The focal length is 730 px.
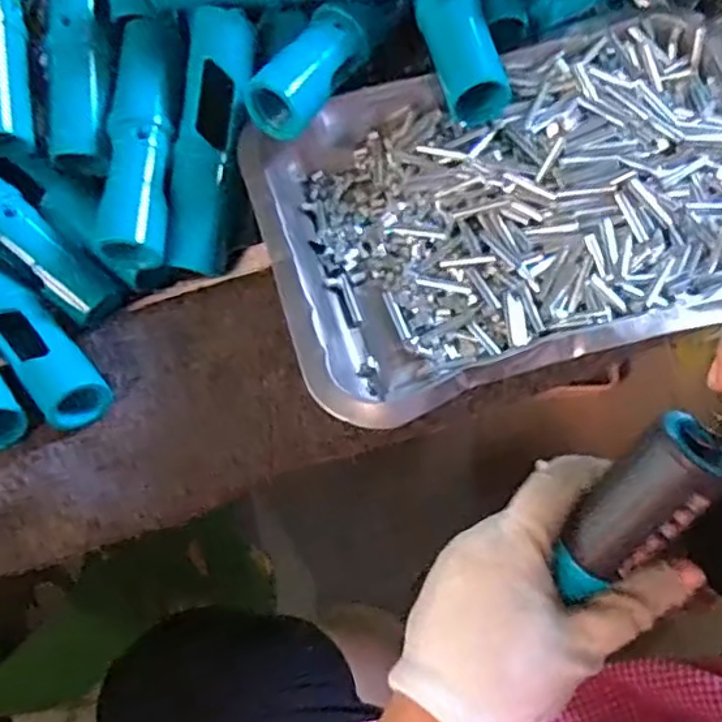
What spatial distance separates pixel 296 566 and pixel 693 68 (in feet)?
2.48

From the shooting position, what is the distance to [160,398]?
1.241 ft

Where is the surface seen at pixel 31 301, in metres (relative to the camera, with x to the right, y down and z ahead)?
(-0.152, -0.025, 0.388)

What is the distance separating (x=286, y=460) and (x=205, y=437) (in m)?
0.04

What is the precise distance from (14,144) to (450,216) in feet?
0.68

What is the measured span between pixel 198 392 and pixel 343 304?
0.08 meters

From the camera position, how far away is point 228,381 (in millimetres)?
376

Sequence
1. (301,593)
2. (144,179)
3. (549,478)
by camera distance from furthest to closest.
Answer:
(301,593)
(144,179)
(549,478)

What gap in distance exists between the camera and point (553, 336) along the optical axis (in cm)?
32.1

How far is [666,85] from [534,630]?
0.932ft

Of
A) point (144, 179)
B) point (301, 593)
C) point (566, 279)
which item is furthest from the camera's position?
point (301, 593)

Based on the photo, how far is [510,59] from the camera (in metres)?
0.40

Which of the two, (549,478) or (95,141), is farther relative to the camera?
(95,141)

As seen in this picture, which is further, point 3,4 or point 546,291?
point 3,4

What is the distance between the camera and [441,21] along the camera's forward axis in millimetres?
371

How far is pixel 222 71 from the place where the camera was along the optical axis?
0.38 metres

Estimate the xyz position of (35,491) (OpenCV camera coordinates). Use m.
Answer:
(-0.149, 0.064, 0.371)

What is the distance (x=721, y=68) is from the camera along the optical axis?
14.67 inches

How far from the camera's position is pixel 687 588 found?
0.24 m

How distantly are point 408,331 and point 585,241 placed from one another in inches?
3.71

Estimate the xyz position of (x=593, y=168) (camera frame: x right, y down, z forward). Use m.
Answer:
(0.113, -0.092, 0.353)

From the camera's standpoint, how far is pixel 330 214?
1.295 ft

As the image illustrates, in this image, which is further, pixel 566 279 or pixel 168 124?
pixel 168 124
